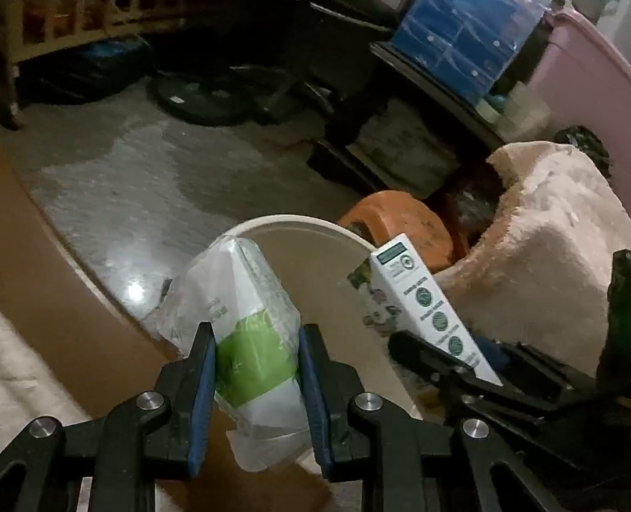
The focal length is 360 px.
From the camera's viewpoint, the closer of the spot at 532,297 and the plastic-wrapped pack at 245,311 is the plastic-wrapped pack at 245,311.
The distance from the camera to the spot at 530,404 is 0.136 m.
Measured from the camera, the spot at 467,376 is 0.153 m away.
